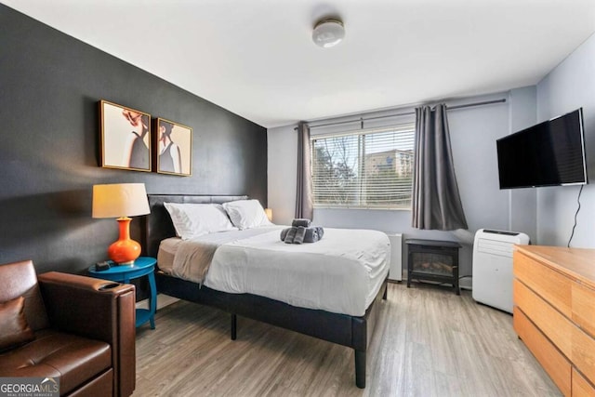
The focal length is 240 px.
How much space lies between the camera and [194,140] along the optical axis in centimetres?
315

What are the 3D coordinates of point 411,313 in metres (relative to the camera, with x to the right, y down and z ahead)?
(1.20, 1.21, 2.52)

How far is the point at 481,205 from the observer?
3184 millimetres

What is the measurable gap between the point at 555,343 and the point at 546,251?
628 mm

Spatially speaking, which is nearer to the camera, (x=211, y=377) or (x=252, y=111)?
(x=211, y=377)

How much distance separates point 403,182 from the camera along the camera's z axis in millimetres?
3621

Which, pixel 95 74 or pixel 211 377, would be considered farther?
pixel 95 74

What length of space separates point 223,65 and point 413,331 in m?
3.14

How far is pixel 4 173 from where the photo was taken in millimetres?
1651

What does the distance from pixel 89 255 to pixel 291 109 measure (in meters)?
2.98

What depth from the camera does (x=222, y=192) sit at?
364cm

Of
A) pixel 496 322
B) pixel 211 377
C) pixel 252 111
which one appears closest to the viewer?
pixel 211 377

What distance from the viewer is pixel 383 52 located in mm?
2199

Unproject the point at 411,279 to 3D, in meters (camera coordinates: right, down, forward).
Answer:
(1.54, 1.10, 3.25)

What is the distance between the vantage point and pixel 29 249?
1.76 metres

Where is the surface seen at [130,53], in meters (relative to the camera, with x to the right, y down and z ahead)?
(-1.55, -1.35, 2.23)

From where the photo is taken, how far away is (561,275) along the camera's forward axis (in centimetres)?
143

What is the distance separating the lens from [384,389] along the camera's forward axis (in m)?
1.53

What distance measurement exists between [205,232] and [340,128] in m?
2.74

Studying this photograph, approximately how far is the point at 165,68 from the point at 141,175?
1.14m

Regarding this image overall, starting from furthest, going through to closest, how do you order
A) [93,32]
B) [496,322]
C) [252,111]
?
[252,111] > [496,322] > [93,32]

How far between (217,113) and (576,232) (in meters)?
4.24

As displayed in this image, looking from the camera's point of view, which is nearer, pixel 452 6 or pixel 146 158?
pixel 452 6
